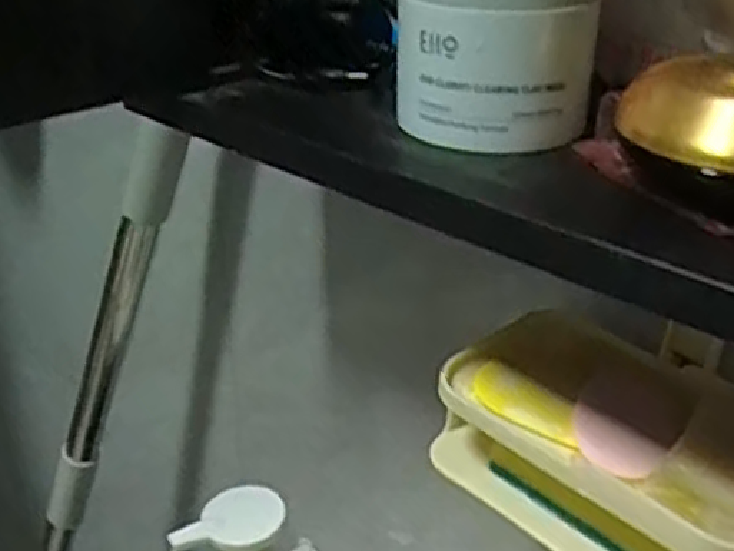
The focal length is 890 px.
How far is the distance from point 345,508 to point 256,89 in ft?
1.147

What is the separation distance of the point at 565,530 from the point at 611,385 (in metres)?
0.059

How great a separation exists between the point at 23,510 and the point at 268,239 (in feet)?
2.875

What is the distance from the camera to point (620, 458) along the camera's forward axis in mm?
324

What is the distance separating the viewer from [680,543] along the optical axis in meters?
0.289

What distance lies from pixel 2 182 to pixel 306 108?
548mm

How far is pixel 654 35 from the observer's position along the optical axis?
32.9cm

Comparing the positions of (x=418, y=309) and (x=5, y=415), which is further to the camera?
(x=5, y=415)

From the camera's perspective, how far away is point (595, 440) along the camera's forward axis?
332 millimetres

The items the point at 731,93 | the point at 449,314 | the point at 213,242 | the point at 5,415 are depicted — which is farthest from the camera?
the point at 5,415

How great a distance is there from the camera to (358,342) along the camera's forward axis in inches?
21.64

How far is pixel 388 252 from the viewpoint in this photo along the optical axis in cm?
49.6

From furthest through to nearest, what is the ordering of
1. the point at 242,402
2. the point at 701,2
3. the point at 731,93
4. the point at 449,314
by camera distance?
the point at 242,402 > the point at 449,314 > the point at 701,2 > the point at 731,93

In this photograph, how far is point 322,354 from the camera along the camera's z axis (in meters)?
0.577

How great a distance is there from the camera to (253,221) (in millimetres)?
568

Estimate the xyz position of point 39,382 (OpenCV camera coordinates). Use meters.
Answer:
(-0.380, 0.124, 1.029)

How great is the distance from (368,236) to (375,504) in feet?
0.650

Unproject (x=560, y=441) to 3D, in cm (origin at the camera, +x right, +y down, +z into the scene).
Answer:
(7.2, 6.2, 33.2)

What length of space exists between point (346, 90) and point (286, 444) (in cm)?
36.2

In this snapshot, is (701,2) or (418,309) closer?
(701,2)

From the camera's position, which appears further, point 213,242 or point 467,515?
point 213,242

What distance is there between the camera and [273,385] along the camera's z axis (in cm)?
63.4

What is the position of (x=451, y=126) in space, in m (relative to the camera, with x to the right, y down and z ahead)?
(0.030, -0.052, 0.311)
